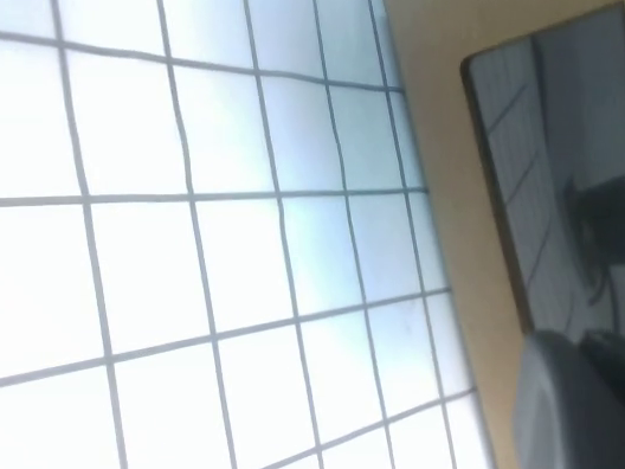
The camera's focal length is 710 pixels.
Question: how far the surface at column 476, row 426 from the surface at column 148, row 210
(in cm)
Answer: About 19.4 cm apart.

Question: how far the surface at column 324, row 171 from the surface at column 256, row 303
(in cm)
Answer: About 7.0 cm apart.

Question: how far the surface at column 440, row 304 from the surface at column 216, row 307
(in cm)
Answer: About 13.1 cm apart.

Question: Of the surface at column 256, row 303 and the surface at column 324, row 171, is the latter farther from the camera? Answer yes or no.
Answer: Yes.

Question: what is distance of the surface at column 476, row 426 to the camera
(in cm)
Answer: I'd say 33.8 cm.

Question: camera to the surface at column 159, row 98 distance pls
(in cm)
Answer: About 24.5 cm from the camera.

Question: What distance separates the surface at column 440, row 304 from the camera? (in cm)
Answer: 33.6 cm from the camera.

